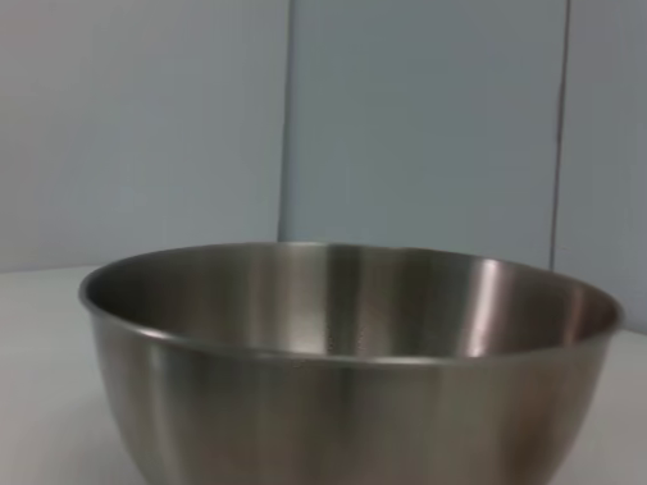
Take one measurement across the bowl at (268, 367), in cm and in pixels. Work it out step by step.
Real span ≈ 18.5 cm
Edges: (101, 367), (600, 367)
Apparent span = 600 - 101 = 499 px
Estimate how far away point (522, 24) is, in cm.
74.1
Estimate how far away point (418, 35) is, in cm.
83.1
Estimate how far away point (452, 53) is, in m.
0.80
